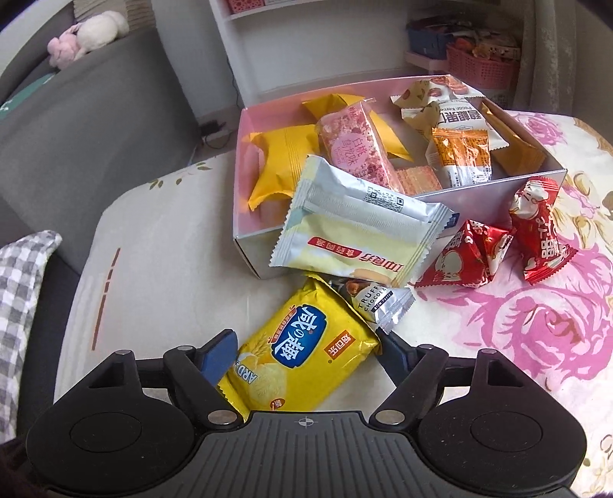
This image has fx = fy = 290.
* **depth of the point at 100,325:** 0.20 m
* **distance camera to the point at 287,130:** 0.23 m
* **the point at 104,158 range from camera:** 0.40 m
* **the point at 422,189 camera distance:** 0.18 m
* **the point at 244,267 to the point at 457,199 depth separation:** 0.05 m
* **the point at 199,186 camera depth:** 0.27 m
